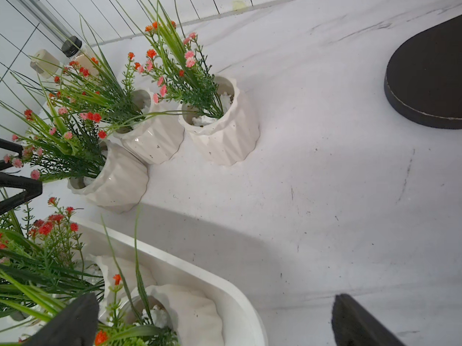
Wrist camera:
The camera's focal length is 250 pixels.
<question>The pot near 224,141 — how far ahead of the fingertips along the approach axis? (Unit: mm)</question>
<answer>Around 218 millimeters</answer>
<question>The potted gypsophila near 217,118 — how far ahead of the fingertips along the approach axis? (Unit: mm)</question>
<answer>Around 229 millimeters</answer>
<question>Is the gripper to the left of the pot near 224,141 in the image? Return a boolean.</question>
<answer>True</answer>
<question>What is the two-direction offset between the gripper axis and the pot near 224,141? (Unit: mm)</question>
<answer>11 millimeters to the right and 21 millimeters down</answer>
